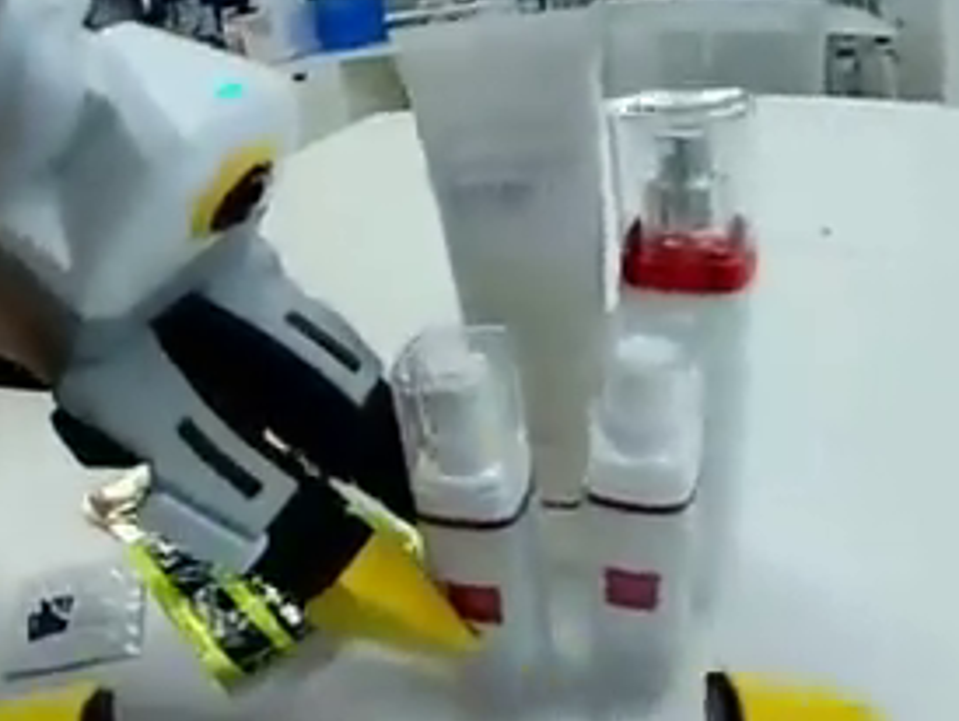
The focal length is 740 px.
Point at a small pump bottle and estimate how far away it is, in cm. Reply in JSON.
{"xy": [467, 442], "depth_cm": 16.7}
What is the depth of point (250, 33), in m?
2.99
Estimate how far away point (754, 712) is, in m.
0.08
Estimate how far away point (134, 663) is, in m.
0.26
